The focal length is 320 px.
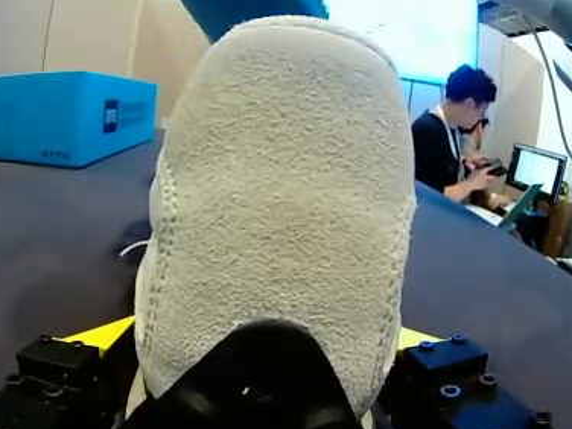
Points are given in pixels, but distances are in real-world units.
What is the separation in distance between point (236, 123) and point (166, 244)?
0.034 metres

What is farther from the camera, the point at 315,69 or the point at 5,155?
the point at 5,155

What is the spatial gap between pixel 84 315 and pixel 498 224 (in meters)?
1.273

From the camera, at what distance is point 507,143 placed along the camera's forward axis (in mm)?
2125

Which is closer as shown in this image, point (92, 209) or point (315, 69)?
point (315, 69)

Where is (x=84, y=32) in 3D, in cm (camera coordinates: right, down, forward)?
(-158.9, -146.4, 190.5)

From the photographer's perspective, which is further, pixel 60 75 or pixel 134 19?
pixel 134 19

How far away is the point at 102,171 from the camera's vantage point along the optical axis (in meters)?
0.395

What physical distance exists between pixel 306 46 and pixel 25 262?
20.9 centimetres

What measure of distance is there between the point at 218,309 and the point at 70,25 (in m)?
2.814

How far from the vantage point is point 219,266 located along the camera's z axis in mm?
73

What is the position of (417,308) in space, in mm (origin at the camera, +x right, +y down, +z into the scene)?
(90, 64, 200)

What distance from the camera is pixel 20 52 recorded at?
1.482 meters

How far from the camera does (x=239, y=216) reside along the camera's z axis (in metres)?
0.074

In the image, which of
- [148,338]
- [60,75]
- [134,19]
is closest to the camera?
[148,338]

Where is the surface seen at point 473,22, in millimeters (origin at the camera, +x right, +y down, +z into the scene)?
(1077, -1035, 1324)

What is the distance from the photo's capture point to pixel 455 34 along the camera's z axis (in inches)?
55.74

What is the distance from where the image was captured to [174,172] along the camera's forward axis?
76 millimetres

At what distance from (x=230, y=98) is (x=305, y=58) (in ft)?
0.070

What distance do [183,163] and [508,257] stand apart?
15.08 inches

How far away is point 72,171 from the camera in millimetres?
373

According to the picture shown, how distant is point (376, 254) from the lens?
0.076 m

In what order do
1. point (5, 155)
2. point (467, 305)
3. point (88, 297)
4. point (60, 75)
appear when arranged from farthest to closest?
point (5, 155) → point (60, 75) → point (467, 305) → point (88, 297)
